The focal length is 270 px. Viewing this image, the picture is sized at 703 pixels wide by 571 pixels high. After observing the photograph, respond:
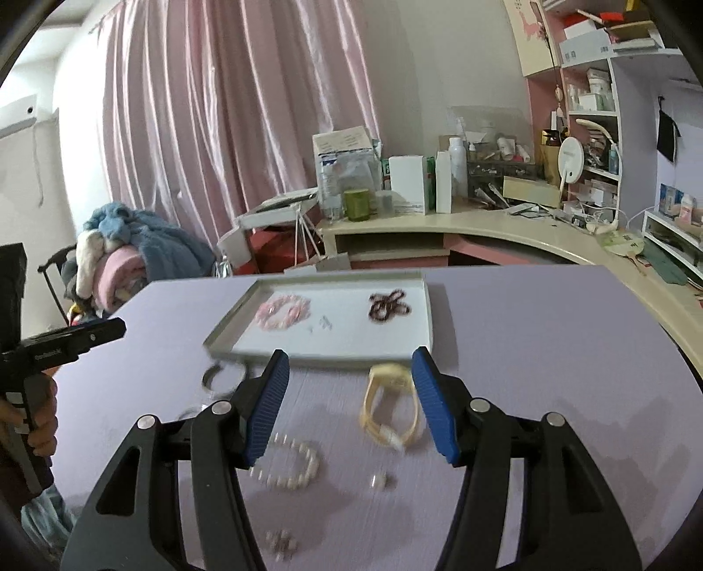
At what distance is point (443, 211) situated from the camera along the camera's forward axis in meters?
0.822

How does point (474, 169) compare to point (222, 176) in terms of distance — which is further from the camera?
point (222, 176)

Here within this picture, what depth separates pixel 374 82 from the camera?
0.825 meters

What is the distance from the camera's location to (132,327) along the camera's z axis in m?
0.455

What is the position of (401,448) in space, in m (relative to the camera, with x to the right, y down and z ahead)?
(0.042, 0.134, 0.191)

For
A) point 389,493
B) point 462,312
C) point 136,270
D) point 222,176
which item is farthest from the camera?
point 222,176

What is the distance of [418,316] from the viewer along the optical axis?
1.202ft

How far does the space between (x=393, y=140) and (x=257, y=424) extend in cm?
115.7

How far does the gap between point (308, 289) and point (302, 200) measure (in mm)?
428

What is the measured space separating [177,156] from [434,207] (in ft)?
3.983

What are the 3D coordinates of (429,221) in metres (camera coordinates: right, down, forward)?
(0.235, -0.191, 0.774)

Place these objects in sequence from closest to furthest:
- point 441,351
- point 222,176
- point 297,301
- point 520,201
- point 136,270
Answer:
1. point 441,351
2. point 297,301
3. point 520,201
4. point 136,270
5. point 222,176

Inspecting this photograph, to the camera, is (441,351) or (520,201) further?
(520,201)

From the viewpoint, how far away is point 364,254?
2.755ft

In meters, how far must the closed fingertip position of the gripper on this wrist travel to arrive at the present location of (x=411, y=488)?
0.141

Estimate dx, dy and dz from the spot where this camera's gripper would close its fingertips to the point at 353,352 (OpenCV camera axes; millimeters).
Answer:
(2, 46, 195)

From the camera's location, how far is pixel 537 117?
2.685 feet

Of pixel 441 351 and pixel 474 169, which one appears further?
pixel 474 169

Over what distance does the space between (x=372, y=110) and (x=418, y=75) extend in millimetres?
279

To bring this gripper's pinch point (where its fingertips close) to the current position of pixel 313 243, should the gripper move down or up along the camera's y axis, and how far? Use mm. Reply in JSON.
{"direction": "up", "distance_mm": 162}

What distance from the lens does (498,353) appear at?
280 millimetres

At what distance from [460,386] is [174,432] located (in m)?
0.101

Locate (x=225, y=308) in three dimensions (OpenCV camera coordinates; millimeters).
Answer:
(-233, 43, 464)

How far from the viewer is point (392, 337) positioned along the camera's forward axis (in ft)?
1.111

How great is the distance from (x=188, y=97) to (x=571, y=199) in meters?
1.703

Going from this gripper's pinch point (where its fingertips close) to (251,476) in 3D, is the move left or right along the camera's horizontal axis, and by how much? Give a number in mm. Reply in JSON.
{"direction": "left", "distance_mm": 92}

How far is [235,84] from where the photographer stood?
0.884 metres
